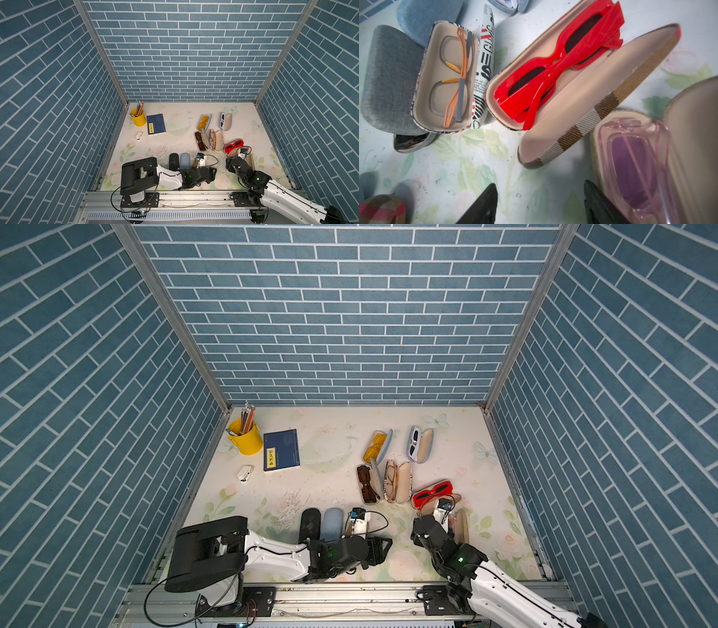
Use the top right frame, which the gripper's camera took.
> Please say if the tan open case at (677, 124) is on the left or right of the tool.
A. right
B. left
A
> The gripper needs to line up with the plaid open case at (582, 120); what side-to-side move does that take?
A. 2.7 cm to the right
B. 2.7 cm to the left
A
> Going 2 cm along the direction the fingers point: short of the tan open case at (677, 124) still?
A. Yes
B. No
A
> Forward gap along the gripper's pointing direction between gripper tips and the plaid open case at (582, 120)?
0.9 cm.
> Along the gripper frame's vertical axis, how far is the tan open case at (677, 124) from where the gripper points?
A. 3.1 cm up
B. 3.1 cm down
A
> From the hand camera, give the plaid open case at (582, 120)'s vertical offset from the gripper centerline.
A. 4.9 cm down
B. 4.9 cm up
B
